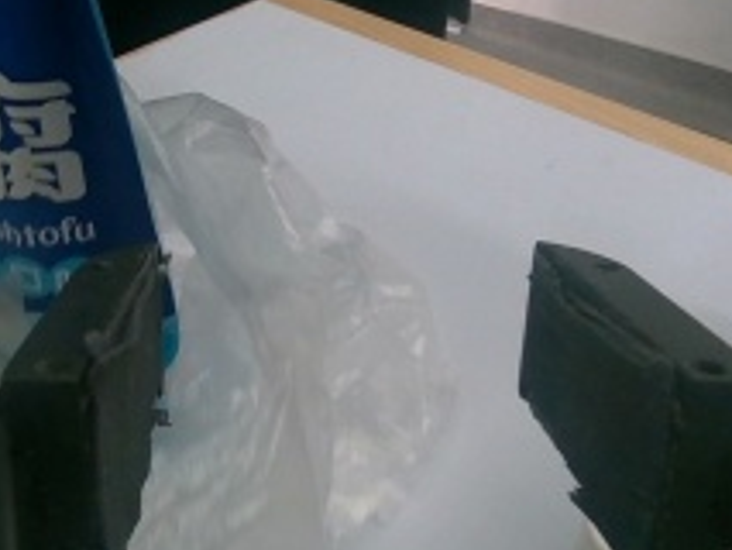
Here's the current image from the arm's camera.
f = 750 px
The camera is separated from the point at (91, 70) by 17 cm.
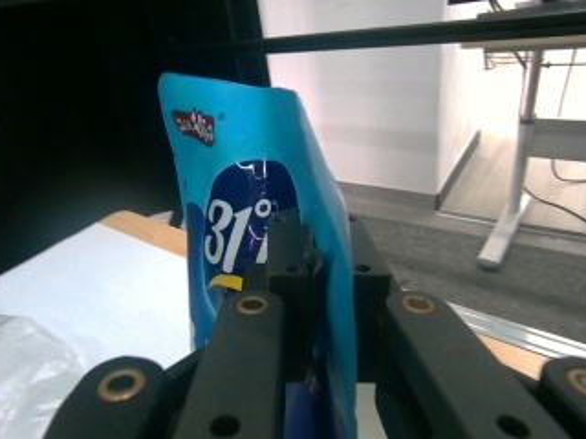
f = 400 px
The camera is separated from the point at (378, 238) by 158 cm.
